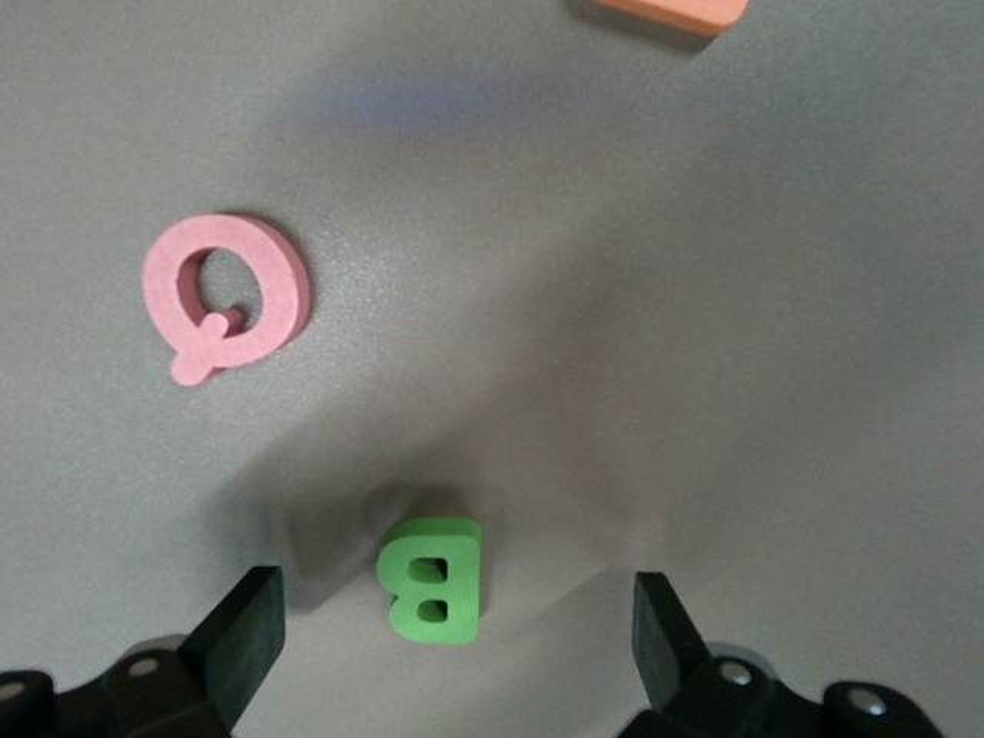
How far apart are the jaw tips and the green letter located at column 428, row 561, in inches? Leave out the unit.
0.9
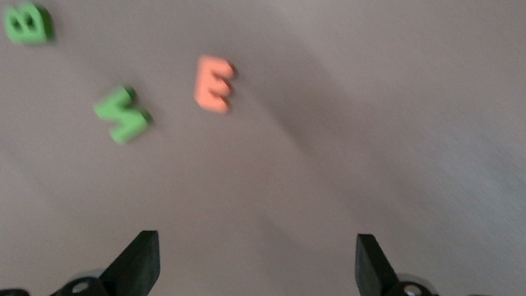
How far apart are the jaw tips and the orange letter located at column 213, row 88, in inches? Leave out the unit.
4.1
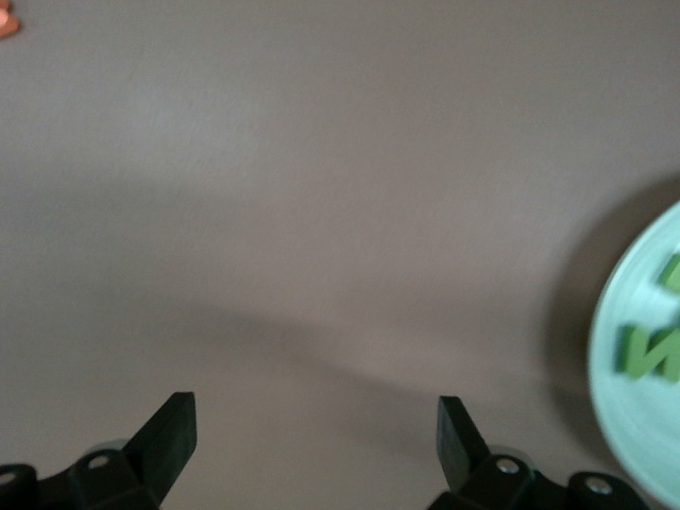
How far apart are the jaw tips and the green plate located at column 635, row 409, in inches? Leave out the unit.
7.6
